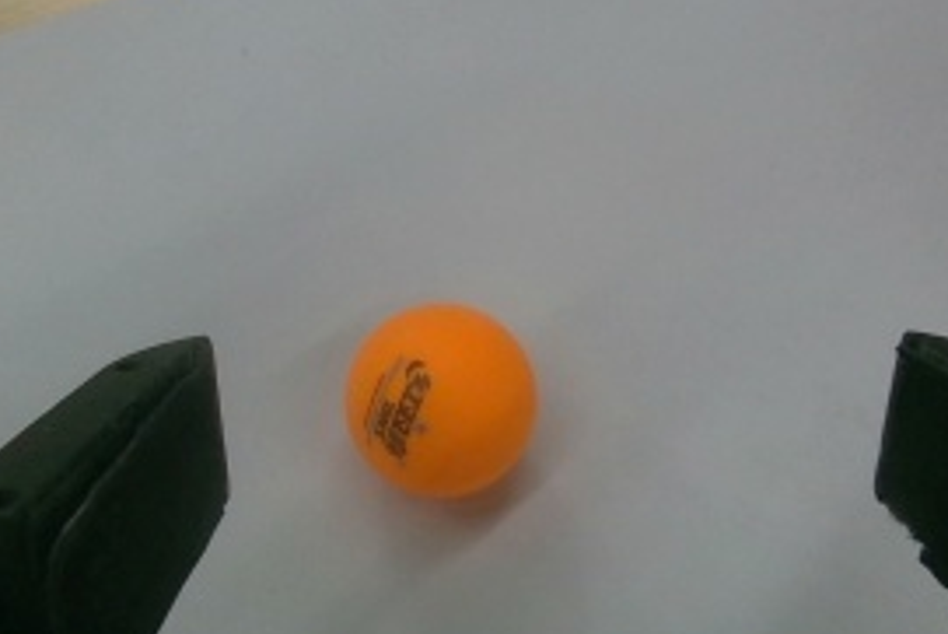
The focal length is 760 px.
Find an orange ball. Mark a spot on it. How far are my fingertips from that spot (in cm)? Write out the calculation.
Where the fingertips would meet: at (541, 373), depth ~ 11.4 cm
Orange ball: at (442, 404), depth ~ 14.2 cm
Forward = object depth - fingertip depth = 14.2 - 11.4 = 2.8 cm
Right of the fingertips ~ -1.6 cm
Down from the fingertips ~ 0.8 cm
Distance = sqrt(forward**2 + right**2 + down**2) = sqrt(2.8**2 + (-1.6)**2 + 0.8**2) = 3.3 cm
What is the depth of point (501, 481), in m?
0.173
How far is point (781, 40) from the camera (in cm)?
27.0
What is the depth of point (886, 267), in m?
0.217
